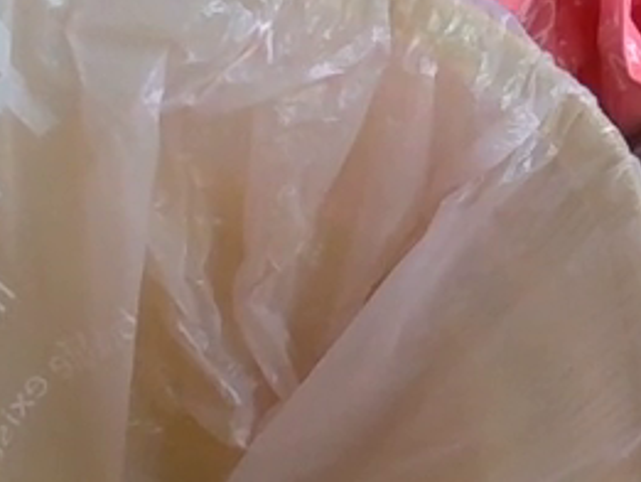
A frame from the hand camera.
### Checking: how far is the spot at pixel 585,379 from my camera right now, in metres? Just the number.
0.321

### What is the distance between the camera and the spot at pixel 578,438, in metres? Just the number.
0.310

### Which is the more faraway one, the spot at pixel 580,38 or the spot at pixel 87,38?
spot at pixel 580,38

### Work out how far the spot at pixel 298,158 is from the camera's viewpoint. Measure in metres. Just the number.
0.387

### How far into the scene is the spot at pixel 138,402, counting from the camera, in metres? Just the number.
0.423

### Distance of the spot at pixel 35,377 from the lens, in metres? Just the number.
0.409

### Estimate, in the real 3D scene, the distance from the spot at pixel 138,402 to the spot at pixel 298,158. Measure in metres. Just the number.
0.117

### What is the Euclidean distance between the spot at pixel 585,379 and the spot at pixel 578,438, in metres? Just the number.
0.020

